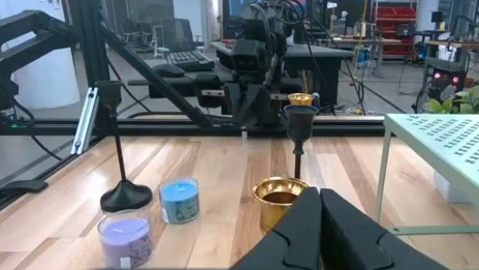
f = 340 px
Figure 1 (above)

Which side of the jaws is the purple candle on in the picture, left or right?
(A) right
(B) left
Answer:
B
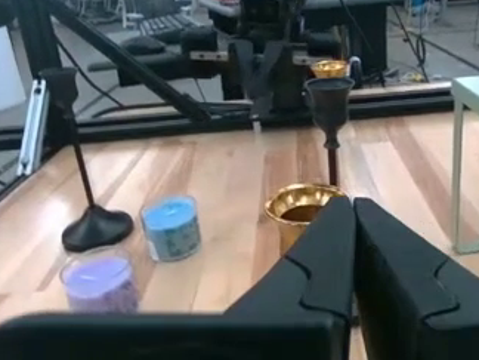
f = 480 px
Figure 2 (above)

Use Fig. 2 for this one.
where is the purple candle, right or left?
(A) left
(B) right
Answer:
A
